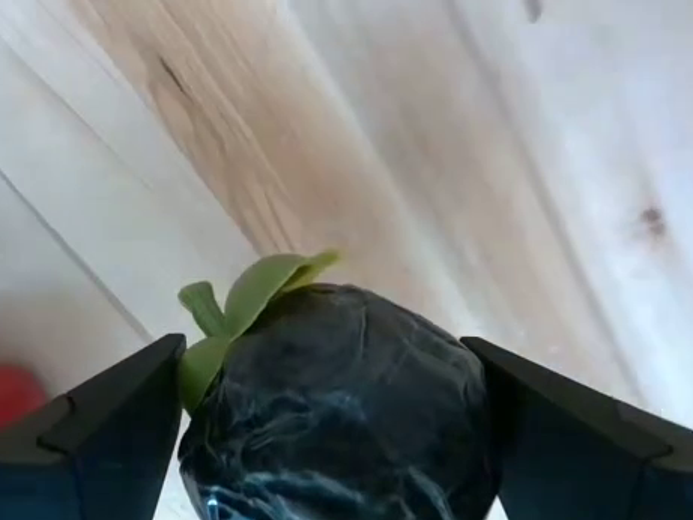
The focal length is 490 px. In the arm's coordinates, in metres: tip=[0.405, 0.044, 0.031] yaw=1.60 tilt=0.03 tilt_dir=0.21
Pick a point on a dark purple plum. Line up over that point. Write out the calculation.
Dark purple plum: at (337, 397)
Where the gripper would land: (326, 353)
Gap right in the picture ≈ -0.002 m
Gap up in the picture ≈ 0.011 m (as if seen from straight overhead; perspective puts the point's pixel below the landing spot)
Picture right, in the arm's axes = (cos(yaw), sin(yaw)) = (cos(1.60), sin(1.60)) = (-0.029, 1.000)
Picture up, in the arm's axes = (-sin(yaw), cos(yaw)) = (-1.000, -0.029)
Move = gap right · picture right + gap up · picture up = -0.002 · (-0.029, 1.000) + 0.011 · (-1.000, -0.029) = (-0.011, -0.002) m
Goal = tip + move = (0.405, 0.044) + (-0.011, -0.002) = (0.394, 0.042) m
Length of the move = √((-0.011)² + (-0.002)²) = 0.011 m
Lined up before the move (within 0.02 m)? 0.011 < 0.02, so yes
